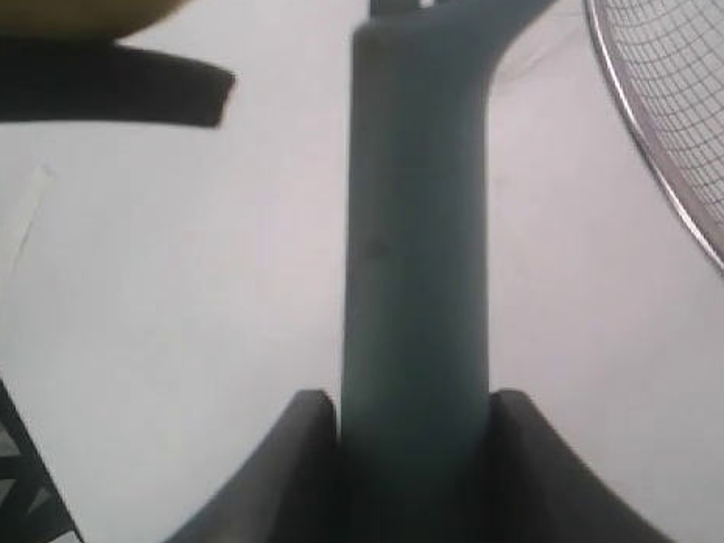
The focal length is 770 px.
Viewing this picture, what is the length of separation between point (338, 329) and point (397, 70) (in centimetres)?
20.9

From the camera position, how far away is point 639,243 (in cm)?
26.4

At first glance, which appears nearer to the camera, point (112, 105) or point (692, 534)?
point (112, 105)

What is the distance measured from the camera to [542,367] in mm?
270

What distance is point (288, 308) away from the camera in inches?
12.55

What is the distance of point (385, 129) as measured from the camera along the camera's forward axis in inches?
4.10

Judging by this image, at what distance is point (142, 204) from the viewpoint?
1.192ft

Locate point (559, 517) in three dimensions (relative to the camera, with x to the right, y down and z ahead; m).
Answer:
(0.021, 0.026, 0.080)

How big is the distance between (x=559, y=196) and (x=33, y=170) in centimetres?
26.8

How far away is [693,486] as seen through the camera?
0.246 meters

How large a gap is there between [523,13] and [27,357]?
0.335m

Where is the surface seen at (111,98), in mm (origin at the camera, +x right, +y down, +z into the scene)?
(-29, -20, 91)

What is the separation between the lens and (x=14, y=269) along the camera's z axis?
392 millimetres

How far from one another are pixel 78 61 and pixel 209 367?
254 millimetres

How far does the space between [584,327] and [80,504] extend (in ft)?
0.760

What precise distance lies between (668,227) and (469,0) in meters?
0.181

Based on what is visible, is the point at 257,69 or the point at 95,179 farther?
the point at 95,179

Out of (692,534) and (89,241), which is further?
(89,241)

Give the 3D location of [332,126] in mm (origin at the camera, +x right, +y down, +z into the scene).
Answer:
(-13, -62, 325)

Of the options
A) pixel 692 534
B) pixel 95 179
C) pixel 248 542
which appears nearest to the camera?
pixel 248 542

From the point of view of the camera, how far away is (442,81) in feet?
0.340

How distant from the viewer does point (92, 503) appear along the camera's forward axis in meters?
0.345

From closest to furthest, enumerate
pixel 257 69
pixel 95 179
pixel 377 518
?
pixel 377 518 < pixel 257 69 < pixel 95 179
